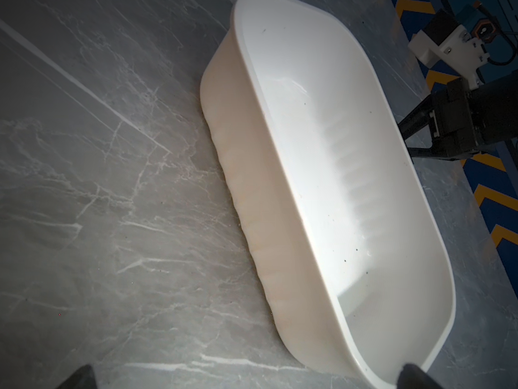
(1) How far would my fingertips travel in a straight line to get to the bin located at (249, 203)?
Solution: ~11.6 centimeters
